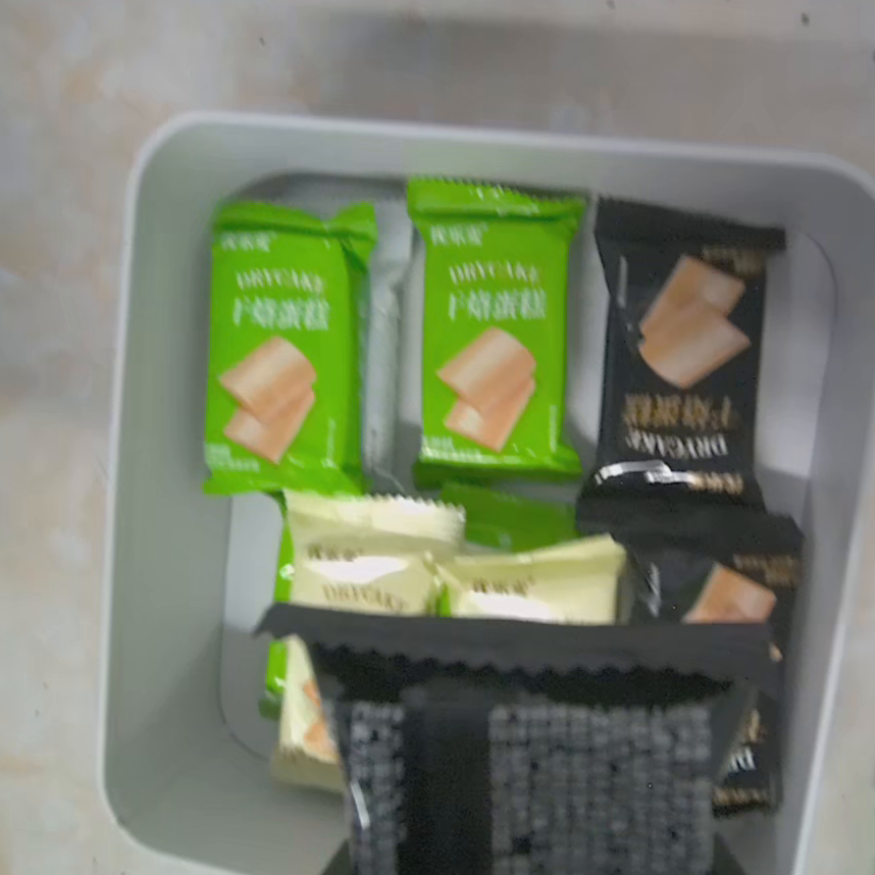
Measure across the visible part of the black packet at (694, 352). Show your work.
True span ≈ 4.2 cm
Edges: (605, 347), (760, 356)
Span in the image = √((760 - 605)² + (356 - 347)²) = 155 px
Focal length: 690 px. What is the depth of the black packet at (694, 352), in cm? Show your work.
Distance = focal length × true span / span in the image = 690 × 4.2 / 155 = 18.7 cm
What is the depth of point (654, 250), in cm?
19.1
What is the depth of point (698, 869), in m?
0.069
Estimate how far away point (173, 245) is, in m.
0.184
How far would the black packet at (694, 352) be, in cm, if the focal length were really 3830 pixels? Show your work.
Distance = focal length × true span / span in the image = 3830 × 4.2 / 155 = 103.8 cm
